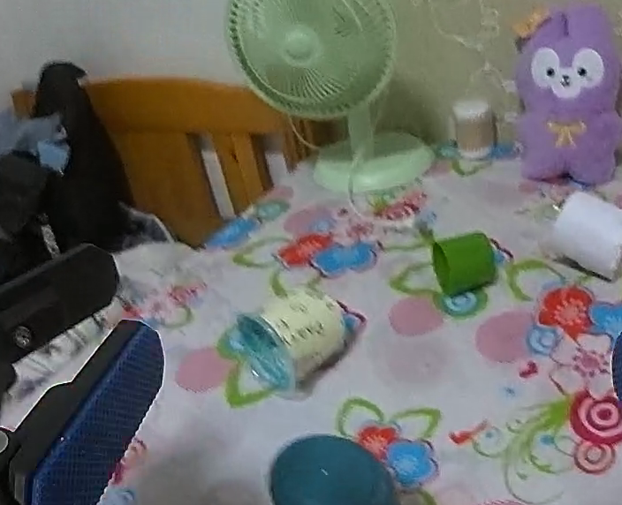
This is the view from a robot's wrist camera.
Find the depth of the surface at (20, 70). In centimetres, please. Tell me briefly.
About 127.8 cm from the camera.

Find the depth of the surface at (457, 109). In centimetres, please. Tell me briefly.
About 71.6 cm from the camera.

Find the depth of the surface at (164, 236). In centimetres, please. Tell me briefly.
About 116.7 cm from the camera.

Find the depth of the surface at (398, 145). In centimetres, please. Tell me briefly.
About 76.2 cm from the camera.

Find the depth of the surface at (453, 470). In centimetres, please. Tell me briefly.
About 33.9 cm from the camera.

